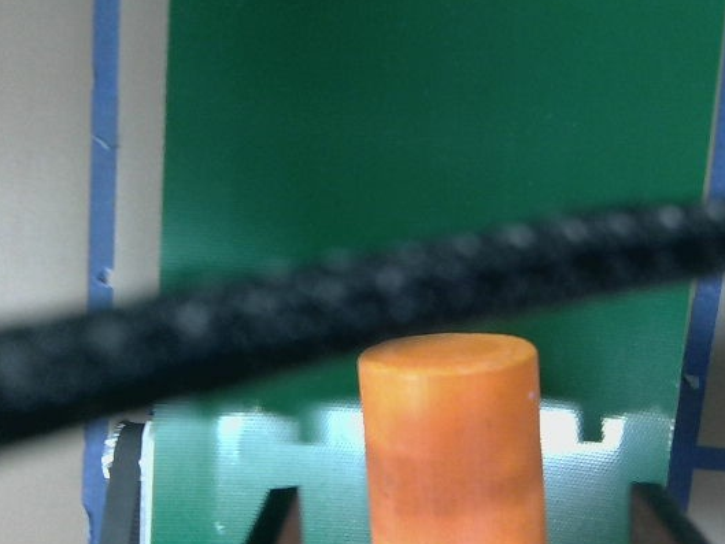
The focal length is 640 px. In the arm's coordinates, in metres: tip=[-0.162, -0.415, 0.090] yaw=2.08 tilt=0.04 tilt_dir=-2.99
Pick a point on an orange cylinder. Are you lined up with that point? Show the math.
Orange cylinder: pixel (450, 400)
Where the gripper would land: (461, 508)
Gap right in the picture ≈ -0.004 m
Gap up in the picture ≈ 0.034 m
Picture right, in the arm's axes = (cos(yaw), sin(yaw)) = (cos(2.08), sin(2.08)) = (-0.487, 0.873)
Picture up, in the arm's axes = (-sin(yaw), cos(yaw)) = (-0.873, -0.487)
Move = gap right × picture right + gap up × picture up = -0.004 × (-0.487, 0.873) + 0.034 × (-0.873, -0.487) = (-0.028, -0.020) m
New position = tip + move = (-0.162, -0.415) + (-0.028, -0.020) = (-0.190, -0.435) m
Length of the move = √((-0.028)² + (-0.020)²) = 0.034 m
Lined up (within 0.02 m)? 0.034 ≥ 0.02, so no
